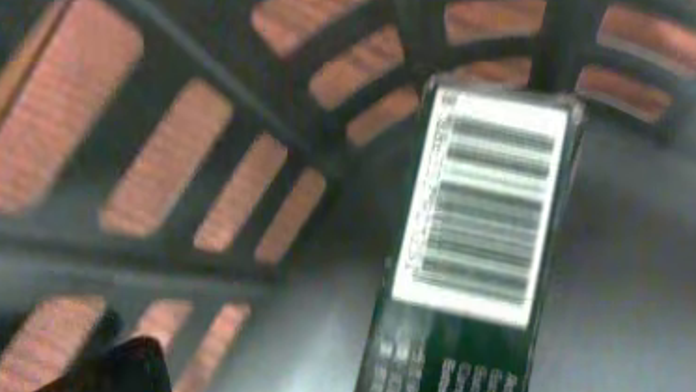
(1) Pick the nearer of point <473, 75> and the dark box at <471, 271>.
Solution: That's the dark box at <471, 271>.
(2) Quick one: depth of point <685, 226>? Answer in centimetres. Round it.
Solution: Point <685, 226> sits about 13cm away.
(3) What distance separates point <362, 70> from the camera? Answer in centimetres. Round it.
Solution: The camera is 11cm from point <362, 70>.
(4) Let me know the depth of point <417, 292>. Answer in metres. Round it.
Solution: The camera is 0.08m from point <417, 292>.
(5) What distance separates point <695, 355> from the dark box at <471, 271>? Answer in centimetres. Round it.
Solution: My estimate is 9cm.
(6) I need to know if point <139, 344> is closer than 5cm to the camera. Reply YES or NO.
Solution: NO
